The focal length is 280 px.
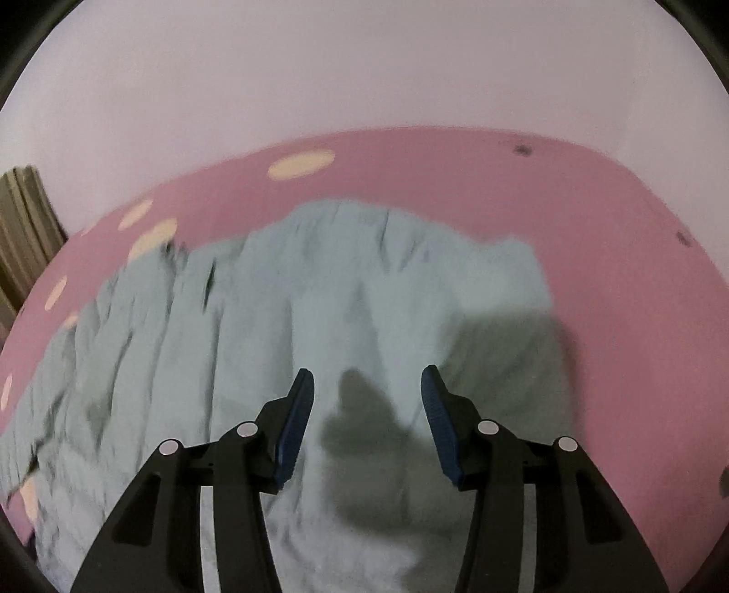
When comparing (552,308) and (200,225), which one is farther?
(200,225)

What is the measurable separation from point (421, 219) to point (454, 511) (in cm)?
24.1

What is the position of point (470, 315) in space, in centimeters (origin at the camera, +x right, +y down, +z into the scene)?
(7.0, 0.6, 18.6)

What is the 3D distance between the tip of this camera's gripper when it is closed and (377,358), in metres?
0.045

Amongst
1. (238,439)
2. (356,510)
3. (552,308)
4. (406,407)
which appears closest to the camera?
(238,439)

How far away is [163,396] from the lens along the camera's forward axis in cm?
16.0

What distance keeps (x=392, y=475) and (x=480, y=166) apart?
1.344 ft

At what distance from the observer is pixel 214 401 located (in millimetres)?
159

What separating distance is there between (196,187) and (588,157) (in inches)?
33.67

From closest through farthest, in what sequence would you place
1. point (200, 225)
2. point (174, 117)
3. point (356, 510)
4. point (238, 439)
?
point (238, 439)
point (356, 510)
point (200, 225)
point (174, 117)

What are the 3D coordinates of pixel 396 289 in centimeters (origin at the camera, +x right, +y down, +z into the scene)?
(2.0, -1.3, 20.9)

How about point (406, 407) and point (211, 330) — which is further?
point (211, 330)

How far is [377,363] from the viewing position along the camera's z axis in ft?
0.562

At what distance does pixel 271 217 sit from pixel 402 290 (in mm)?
201

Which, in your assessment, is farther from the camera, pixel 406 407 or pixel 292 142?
pixel 292 142

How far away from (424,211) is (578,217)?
0.684ft

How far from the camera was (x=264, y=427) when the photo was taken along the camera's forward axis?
0.080 meters

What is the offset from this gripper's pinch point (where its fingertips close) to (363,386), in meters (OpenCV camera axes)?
(-0.005, 0.011, 0.033)

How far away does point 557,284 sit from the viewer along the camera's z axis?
20.7cm

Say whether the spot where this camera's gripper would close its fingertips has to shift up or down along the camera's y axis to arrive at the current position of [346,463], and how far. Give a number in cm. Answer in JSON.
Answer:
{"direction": "down", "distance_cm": 4.7}

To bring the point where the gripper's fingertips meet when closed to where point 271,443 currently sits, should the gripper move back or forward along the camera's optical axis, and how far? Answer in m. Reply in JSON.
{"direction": "back", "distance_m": 0.057}

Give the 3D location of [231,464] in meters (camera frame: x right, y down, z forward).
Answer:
(-0.038, 0.043, 0.061)

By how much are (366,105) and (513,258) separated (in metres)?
0.455

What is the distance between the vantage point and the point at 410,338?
0.182 meters

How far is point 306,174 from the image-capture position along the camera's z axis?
1.238 feet

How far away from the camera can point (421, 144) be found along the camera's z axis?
42.3cm

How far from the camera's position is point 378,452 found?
135 mm
